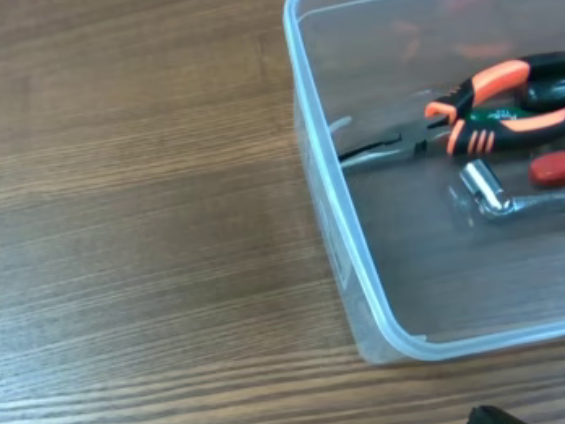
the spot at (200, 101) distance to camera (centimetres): 35.1
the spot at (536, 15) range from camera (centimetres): 32.7
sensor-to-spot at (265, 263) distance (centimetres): 30.5
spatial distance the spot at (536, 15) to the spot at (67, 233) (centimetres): 30.2
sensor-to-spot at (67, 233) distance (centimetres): 30.8
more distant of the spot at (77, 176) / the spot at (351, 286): spot at (77, 176)
